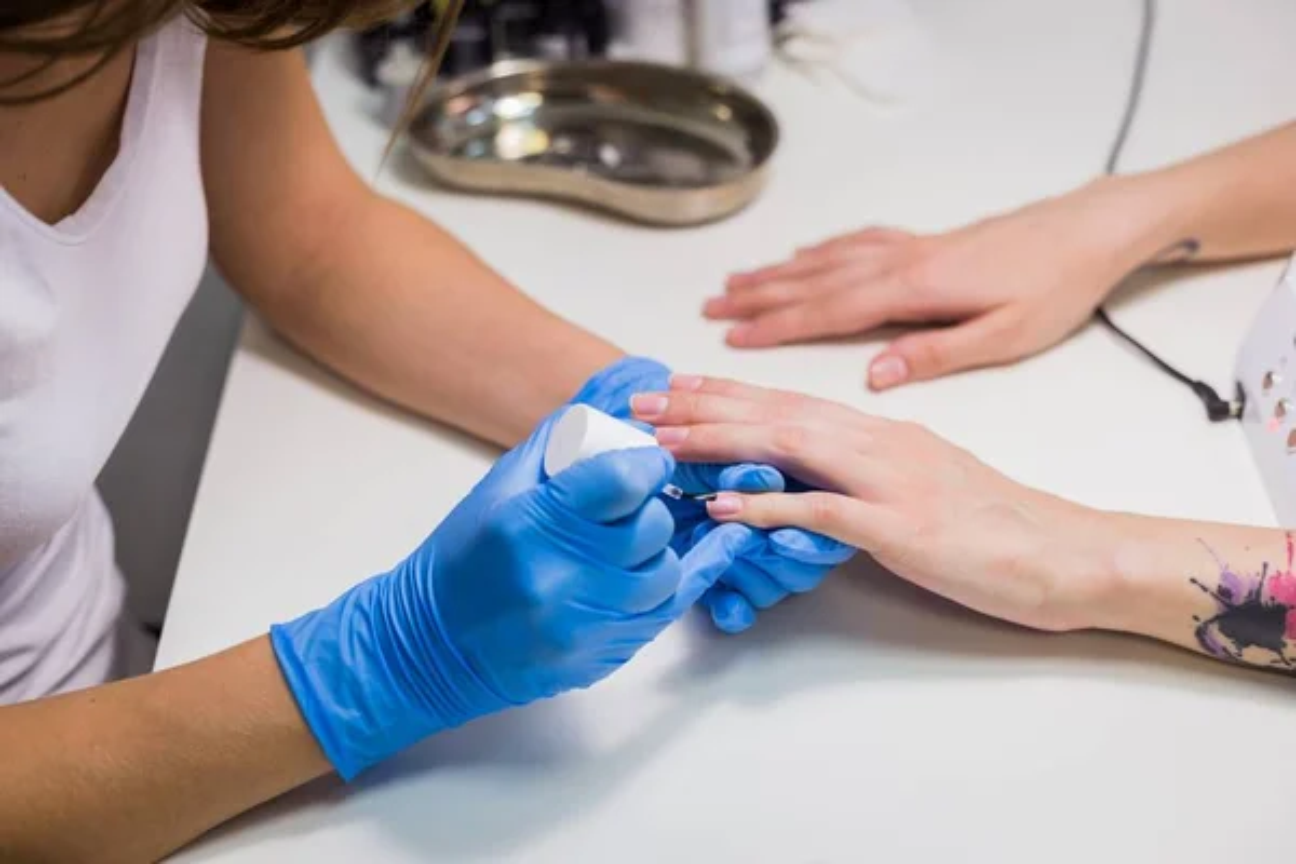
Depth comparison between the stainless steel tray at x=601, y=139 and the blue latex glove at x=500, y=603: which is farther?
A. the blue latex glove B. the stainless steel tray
B. the stainless steel tray

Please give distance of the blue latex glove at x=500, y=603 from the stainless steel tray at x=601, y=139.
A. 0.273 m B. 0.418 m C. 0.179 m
B. 0.418 m

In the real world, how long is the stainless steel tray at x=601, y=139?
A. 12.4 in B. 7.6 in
B. 7.6 in

